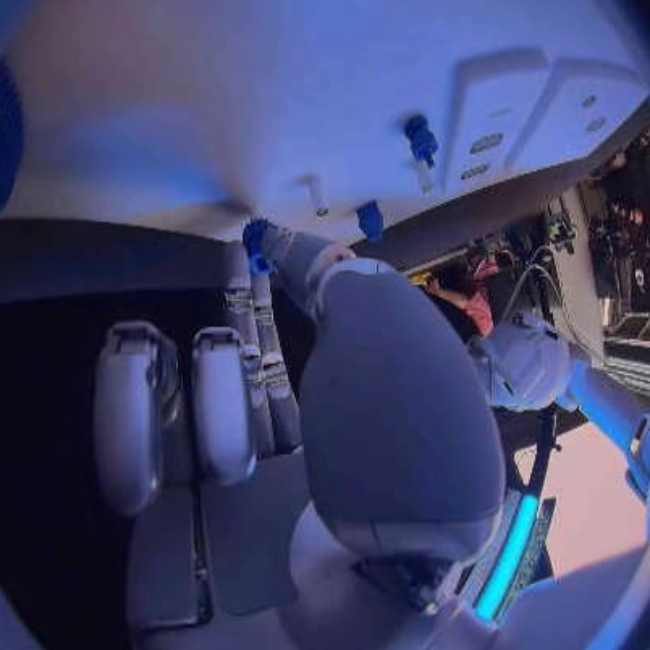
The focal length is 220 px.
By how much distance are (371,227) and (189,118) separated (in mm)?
144

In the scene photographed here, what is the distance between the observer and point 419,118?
8.7 cm

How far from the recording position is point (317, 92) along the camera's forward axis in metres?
0.06

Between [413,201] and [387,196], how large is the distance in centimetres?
3.9

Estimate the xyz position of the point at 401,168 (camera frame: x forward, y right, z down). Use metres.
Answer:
(0.131, 0.054, -0.086)

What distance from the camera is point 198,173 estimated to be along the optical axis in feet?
0.26

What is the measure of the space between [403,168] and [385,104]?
0.204 feet

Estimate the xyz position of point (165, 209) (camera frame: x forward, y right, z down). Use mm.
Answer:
(90, -84, -50)

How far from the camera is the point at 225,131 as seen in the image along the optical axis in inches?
2.62

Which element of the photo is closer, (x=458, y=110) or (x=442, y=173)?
(x=458, y=110)

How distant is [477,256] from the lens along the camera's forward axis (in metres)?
1.14

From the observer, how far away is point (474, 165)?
0.414 ft

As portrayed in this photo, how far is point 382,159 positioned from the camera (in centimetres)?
11.7

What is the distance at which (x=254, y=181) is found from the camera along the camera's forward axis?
0.10 meters

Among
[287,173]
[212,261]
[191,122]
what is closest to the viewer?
[191,122]

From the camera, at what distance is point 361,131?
0.09 meters

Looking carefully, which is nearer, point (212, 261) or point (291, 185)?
point (291, 185)

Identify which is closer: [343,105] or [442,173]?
[343,105]

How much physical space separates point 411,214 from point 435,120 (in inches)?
5.28

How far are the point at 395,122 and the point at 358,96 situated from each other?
0.03 metres

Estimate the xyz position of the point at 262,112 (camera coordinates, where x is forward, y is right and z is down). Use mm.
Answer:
(65, -23, -65)

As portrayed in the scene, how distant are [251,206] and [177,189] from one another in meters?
0.05

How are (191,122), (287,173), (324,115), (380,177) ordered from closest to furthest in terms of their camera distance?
(191,122) < (324,115) < (287,173) < (380,177)
